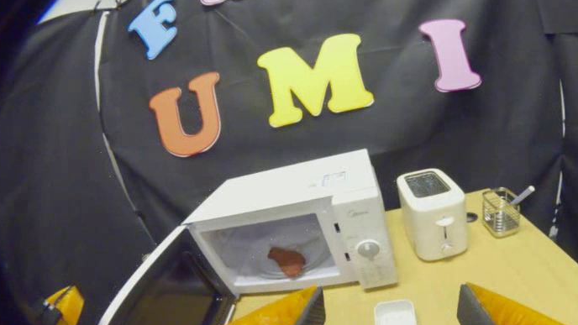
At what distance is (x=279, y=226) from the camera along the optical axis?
2.381 ft

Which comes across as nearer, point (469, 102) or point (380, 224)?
point (380, 224)

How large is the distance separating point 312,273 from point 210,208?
11.30 inches

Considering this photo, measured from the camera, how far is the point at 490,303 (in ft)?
0.257

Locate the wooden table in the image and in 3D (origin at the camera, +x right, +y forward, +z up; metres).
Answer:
[512,273], at (0.430, 0.352, -0.256)

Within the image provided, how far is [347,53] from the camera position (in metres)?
0.838

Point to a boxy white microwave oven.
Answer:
[311,212]

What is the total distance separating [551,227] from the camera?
69.9 cm

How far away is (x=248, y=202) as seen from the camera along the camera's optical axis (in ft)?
1.827

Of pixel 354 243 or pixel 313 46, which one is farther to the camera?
pixel 313 46

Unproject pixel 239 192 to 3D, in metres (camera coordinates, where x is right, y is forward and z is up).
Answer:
(-0.125, 0.644, -0.079)

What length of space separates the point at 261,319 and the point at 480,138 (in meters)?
0.943

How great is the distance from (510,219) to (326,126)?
0.660 metres

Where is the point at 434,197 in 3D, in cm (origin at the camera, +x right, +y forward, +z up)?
(30.4, 49.8, -8.3)

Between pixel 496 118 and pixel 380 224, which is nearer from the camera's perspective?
pixel 380 224

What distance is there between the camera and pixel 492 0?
589mm

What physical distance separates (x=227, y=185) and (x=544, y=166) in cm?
112.0

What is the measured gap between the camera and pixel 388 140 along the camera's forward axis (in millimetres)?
849

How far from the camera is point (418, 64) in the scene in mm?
762
